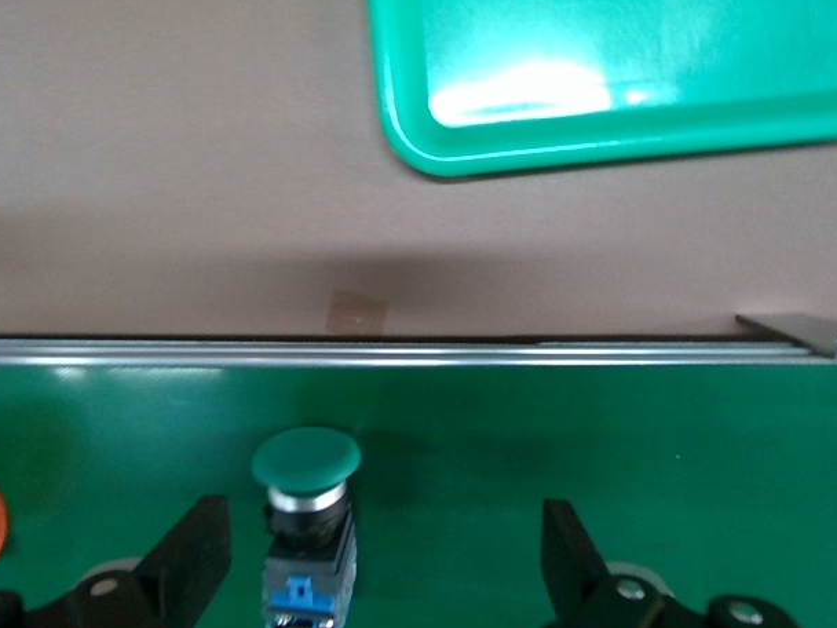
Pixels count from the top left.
fingertip proximity the green-capped button near (310,530) or the green tray near (631,123) ... The green-capped button.
